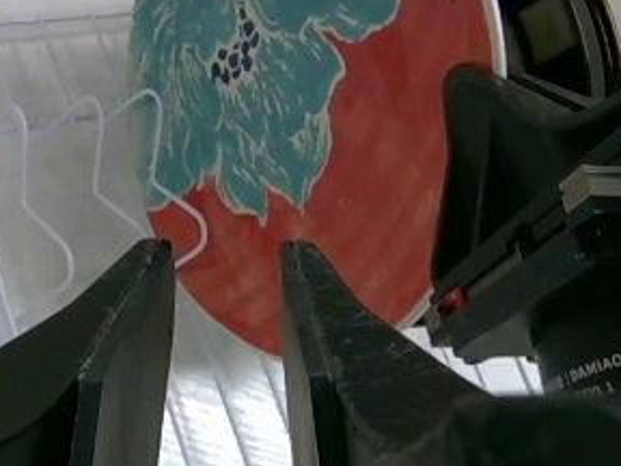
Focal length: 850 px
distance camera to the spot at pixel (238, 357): 46.5 centimeters.
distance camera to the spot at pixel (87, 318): 10.3 centimeters.
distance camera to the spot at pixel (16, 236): 41.9 centimeters.
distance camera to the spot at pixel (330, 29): 31.5 centimeters.
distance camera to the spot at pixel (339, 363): 9.0 centimeters.
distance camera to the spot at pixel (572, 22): 33.9 centimeters.
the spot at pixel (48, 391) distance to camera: 8.1 centimeters.
